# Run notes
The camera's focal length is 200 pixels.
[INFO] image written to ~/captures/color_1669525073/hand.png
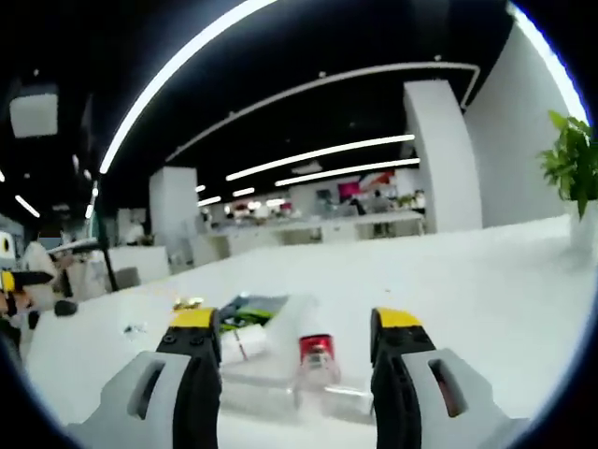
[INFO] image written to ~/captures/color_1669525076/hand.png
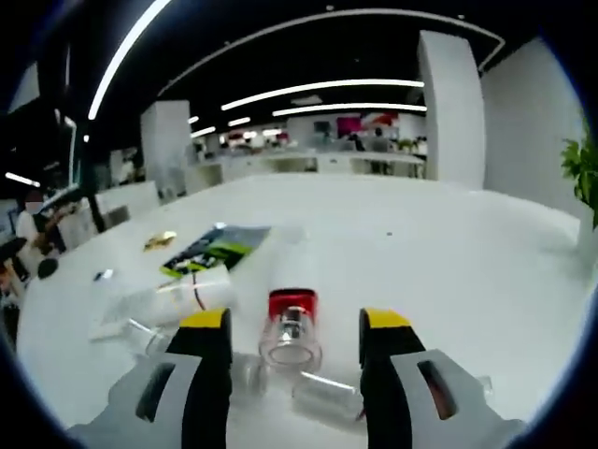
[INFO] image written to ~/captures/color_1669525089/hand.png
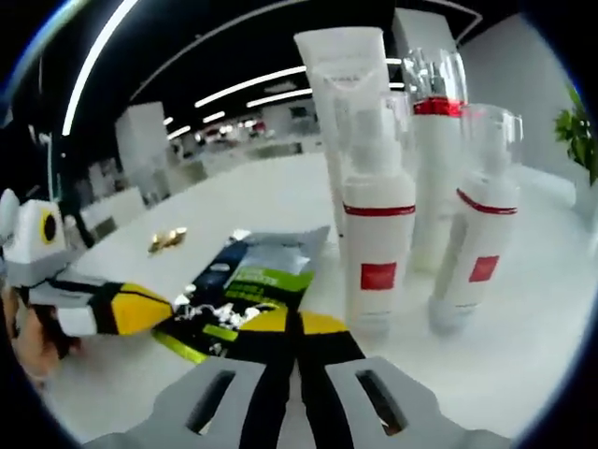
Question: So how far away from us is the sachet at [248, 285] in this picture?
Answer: Its depth is about 15.4cm.

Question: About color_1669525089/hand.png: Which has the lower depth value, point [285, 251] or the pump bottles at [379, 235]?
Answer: It looks like the pump bottles at [379, 235] is nearer.

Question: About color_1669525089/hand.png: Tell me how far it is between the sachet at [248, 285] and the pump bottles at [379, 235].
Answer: Somewhere around 12.0cm.

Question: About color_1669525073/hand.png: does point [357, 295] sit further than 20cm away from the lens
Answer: Yes.

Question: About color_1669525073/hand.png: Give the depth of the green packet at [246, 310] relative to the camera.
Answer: I'd say 34.4cm.

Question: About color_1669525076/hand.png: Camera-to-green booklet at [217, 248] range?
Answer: Maybe 29.4cm.

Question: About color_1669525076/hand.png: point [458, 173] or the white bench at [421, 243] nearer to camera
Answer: The white bench at [421, 243] is closer.

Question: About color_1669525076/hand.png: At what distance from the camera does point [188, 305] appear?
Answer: I'd estimate 15.0cm.

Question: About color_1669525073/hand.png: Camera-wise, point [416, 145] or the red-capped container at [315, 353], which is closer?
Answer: The red-capped container at [315, 353] is closest.

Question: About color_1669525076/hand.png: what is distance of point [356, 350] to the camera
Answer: It's about 12.5cm away.

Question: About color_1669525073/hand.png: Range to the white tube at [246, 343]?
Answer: Approximately 19.7cm.

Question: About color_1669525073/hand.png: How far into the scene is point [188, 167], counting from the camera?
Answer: Maybe 429.5cm.

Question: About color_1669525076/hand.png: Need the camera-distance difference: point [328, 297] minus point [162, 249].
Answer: My estimate is -11.7cm.

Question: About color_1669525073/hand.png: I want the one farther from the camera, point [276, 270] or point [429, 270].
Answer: That's point [276, 270].

